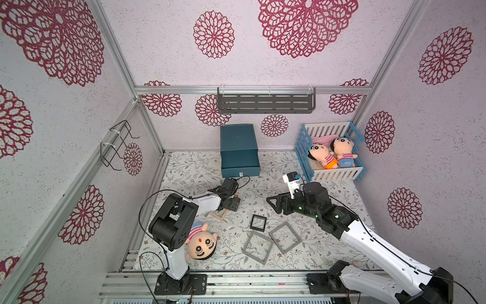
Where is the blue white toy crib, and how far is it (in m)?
(325, 151), 1.038 m
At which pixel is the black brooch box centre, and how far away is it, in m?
(258, 223), 0.930 m
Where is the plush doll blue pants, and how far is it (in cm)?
(343, 146), 104.5 cm
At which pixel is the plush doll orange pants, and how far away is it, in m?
(319, 152), 1.049 m
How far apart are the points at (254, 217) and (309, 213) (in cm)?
37.8
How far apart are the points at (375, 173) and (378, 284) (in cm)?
61.8
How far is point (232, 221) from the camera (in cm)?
93.3
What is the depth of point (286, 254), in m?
0.833
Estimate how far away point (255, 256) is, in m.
0.827
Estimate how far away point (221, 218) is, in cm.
93.1
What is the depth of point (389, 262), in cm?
43.7
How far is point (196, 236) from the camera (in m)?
0.806
